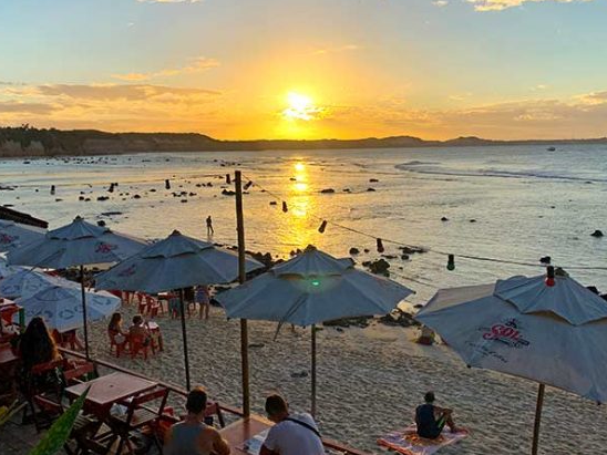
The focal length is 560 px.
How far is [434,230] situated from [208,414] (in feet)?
124

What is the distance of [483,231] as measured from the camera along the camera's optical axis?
136 ft

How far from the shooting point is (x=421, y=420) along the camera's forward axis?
1031 cm

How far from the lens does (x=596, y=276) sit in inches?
1134

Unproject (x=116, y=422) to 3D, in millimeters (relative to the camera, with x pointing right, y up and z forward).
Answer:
(-2015, -2100, 6135)

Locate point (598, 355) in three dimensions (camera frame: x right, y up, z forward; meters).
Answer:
(2.19, -0.95, 4.15)

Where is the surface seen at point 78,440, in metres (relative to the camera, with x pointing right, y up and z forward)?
(-2.42, -2.28, 6.12)

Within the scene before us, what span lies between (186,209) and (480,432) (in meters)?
47.8

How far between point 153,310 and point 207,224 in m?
24.3

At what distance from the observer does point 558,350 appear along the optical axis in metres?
4.23

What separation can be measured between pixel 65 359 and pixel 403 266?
2431 cm

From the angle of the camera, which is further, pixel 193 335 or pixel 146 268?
pixel 193 335

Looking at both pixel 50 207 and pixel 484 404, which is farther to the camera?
pixel 50 207

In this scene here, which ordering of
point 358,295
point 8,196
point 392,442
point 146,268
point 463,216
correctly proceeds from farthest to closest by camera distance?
1. point 8,196
2. point 463,216
3. point 392,442
4. point 146,268
5. point 358,295

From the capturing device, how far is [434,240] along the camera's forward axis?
38284 millimetres

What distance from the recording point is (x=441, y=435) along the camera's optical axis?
34.5 feet

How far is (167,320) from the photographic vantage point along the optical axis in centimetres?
1853

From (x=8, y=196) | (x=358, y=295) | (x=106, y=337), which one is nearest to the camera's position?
(x=358, y=295)

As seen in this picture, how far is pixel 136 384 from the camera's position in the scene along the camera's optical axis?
21.8 feet

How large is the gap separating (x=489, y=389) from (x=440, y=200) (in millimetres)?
50852

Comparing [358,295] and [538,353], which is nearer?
[538,353]

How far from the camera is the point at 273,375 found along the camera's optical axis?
1387 cm

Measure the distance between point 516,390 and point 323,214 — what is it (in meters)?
40.3
